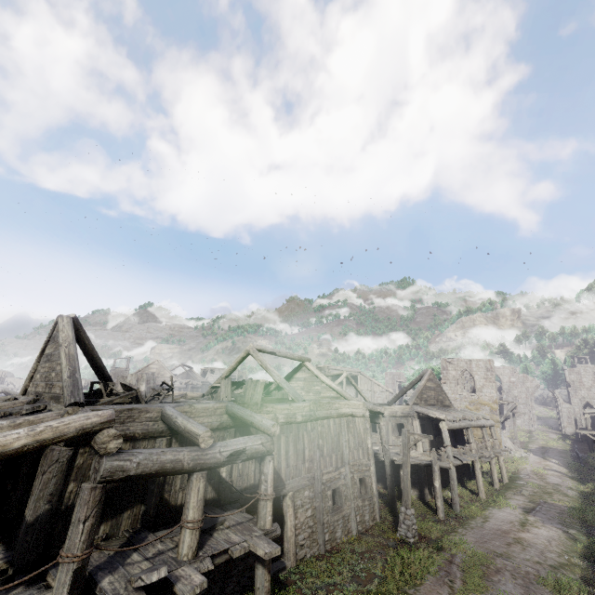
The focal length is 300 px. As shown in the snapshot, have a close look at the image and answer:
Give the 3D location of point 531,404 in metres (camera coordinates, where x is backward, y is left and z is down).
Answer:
(-51.97, -40.84, 18.76)

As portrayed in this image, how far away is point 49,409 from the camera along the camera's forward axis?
843cm

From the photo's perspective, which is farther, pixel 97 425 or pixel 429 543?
pixel 429 543

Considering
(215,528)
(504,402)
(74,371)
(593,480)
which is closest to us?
(215,528)

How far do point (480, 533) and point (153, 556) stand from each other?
16.1 metres

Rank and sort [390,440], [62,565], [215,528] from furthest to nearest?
1. [390,440]
2. [215,528]
3. [62,565]

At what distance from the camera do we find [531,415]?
5153cm

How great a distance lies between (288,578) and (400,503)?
11.2 metres

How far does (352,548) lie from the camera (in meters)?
12.7

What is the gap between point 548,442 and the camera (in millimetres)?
42438

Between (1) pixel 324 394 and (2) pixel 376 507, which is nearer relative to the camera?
(2) pixel 376 507

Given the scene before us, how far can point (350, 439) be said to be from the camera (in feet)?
50.8

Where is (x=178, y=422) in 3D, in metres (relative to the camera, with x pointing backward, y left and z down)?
(-8.18, 3.28, 3.44)

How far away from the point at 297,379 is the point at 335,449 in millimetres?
6941

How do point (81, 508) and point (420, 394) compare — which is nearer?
point (81, 508)

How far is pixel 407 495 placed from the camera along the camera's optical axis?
47.8ft

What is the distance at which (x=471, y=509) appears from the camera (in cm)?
1831

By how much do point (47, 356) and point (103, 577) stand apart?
28.0ft

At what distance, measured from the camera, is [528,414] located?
171 feet

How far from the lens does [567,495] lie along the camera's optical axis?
2297cm

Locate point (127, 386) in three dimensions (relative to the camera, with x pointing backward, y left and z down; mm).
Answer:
(-10383, 5921, 3099)

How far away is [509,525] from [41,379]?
23.7 meters

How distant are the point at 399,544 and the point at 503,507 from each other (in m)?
11.6
